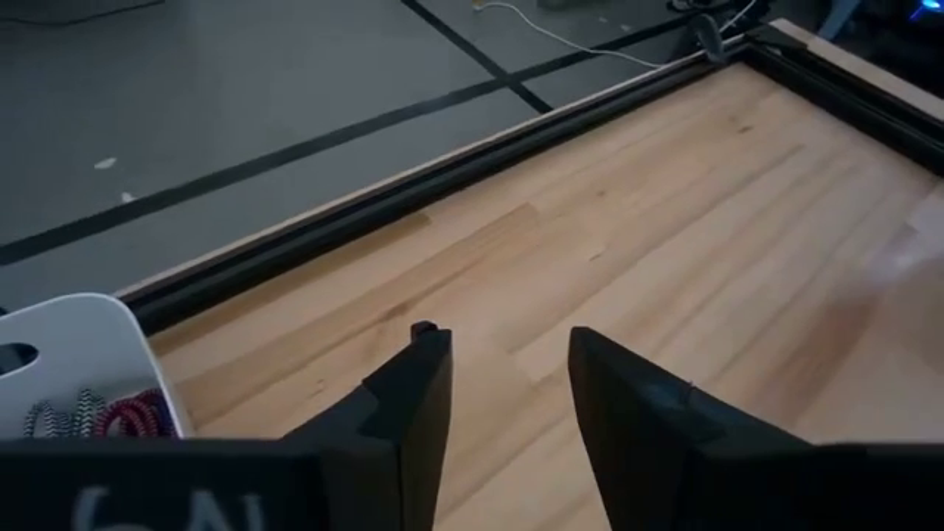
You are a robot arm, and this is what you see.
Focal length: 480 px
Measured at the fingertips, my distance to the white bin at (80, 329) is 20.6 cm.
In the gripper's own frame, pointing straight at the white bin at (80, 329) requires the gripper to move down.
